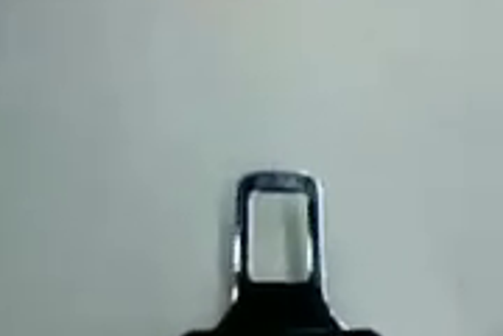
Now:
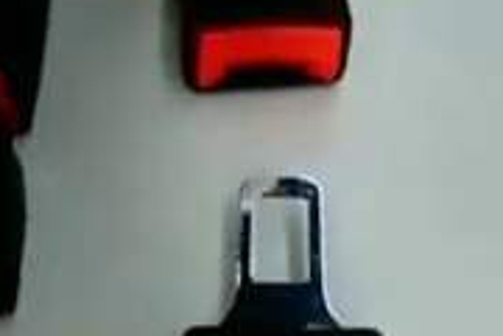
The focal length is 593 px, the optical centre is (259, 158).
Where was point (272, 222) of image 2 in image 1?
moved
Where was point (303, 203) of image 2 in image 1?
moved
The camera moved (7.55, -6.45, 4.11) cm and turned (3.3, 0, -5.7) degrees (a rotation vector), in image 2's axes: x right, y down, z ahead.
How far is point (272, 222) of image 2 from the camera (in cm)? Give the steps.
Same point in image 1: it moved, so can't triangulate
Estimated depth: about 16.1 cm
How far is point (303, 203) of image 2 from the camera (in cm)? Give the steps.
Same point in image 1: it moved, so can't triangulate
Estimated depth: about 16.4 cm
